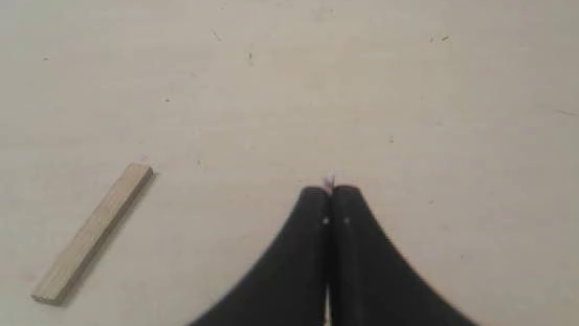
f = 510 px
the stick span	11.3 cm
